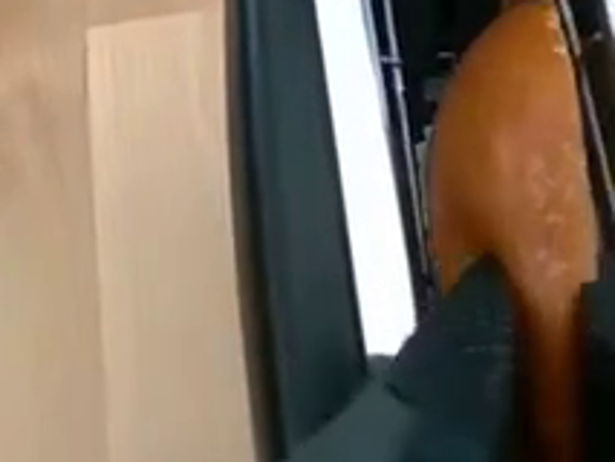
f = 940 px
farther from camera: pixel <160, 391> or pixel <550, 350>?
1: pixel <550, 350>
2: pixel <160, 391>
2
Give the depth of pixel <38, 134> relative to the camera.
1: 29.8 cm
2: 63.8 cm
3: 292.1 cm
4: 136.5 cm
1
Depth of pixel <209, 197> from the viewer?
1: 28.6 cm
2: 13.9 cm
3: 6.8 cm
1
Is pixel <541, 171> further away from the camera than pixel <166, 33>?
1: No
2: Yes
1
